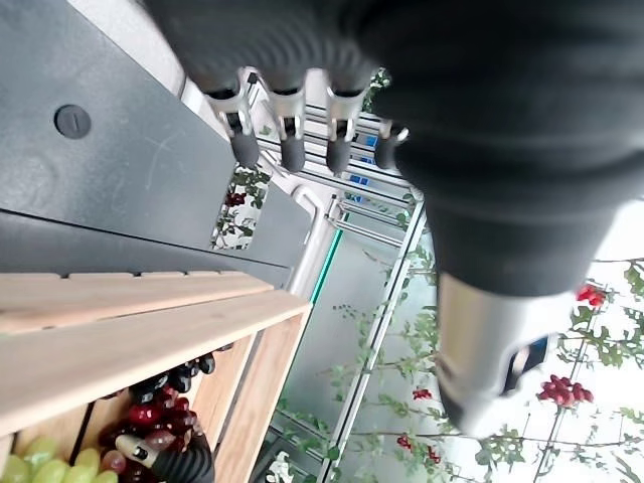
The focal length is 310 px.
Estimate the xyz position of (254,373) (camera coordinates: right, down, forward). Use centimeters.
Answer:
(-11.6, 17.8, 48.9)

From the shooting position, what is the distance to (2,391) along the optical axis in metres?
0.118

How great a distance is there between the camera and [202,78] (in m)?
0.094

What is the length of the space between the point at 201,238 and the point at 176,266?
0.049 meters

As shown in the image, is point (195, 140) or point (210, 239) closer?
point (195, 140)

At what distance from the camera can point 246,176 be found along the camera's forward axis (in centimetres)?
46.5

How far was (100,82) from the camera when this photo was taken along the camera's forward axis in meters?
0.226

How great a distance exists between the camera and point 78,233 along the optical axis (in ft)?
0.842

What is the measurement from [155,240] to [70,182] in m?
0.115

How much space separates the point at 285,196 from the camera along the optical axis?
25.03 inches

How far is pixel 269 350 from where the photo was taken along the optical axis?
48.6 centimetres

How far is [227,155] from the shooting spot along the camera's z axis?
0.408m

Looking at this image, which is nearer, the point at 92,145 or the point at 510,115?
the point at 510,115

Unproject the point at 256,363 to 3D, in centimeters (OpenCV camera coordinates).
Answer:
(-11.3, 16.3, 49.0)

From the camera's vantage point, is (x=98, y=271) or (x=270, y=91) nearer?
(x=270, y=91)

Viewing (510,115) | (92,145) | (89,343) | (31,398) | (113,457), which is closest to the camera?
(510,115)

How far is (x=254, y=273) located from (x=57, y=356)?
1.522 ft

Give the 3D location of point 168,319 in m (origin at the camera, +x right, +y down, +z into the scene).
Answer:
(-0.123, 0.046, 0.243)

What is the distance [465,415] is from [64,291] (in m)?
0.263

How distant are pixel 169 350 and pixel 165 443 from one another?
19.7cm

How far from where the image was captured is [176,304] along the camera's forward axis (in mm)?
291

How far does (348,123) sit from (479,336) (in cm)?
11.2

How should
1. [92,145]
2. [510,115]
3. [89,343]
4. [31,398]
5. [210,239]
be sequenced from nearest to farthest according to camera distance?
[510,115] → [31,398] → [89,343] → [92,145] → [210,239]
